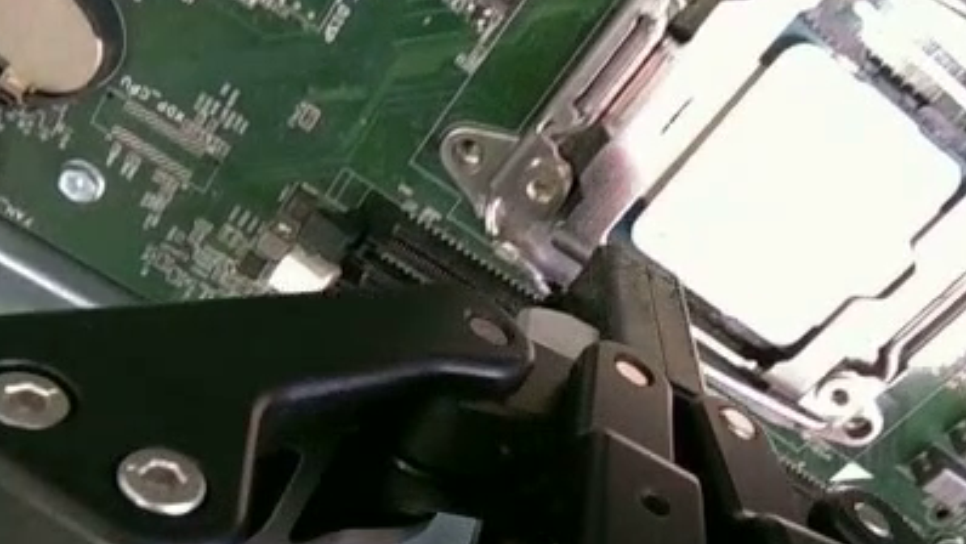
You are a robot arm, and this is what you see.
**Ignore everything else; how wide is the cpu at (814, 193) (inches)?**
1.7 inches.

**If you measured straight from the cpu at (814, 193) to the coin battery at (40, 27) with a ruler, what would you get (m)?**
0.126 metres.

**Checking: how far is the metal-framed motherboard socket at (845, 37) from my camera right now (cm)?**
14.6 centimetres.

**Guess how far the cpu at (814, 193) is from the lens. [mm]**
157 millimetres.

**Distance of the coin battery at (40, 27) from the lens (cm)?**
15.0 centimetres.

